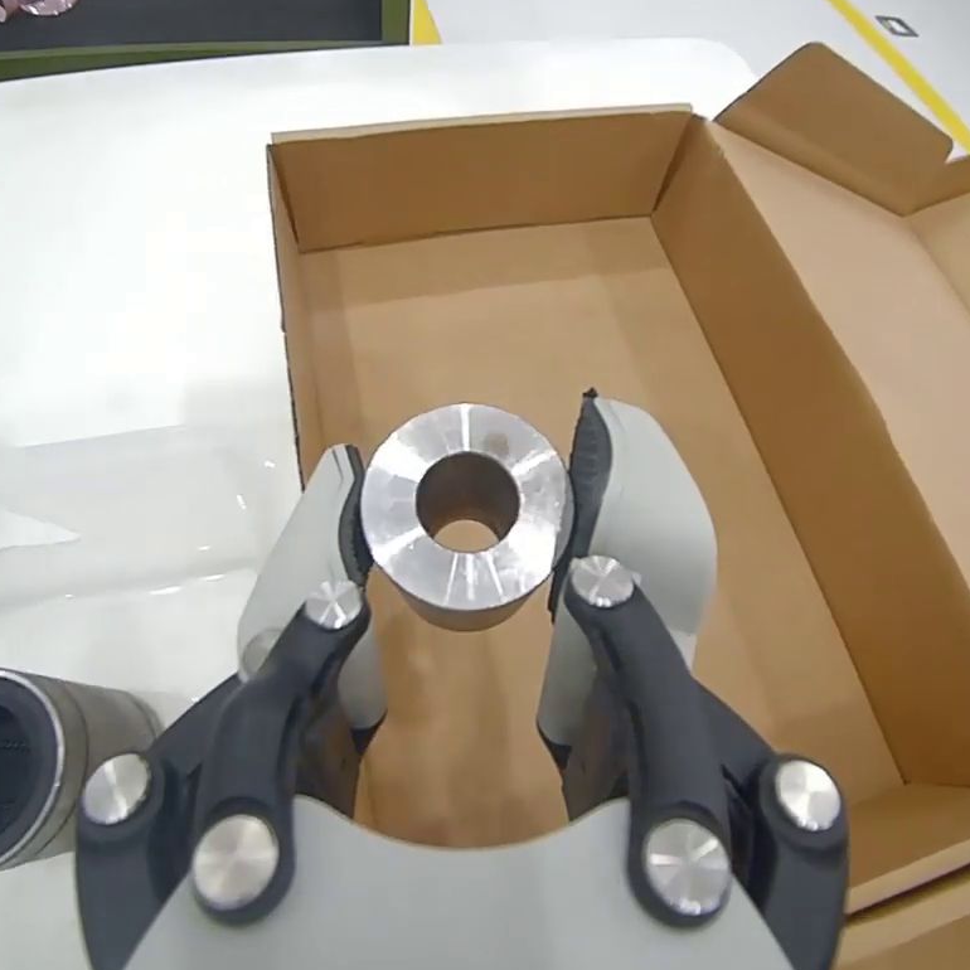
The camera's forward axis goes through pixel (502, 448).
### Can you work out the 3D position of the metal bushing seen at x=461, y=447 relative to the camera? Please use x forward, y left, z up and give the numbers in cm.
[11.5, 0.6, -0.1]

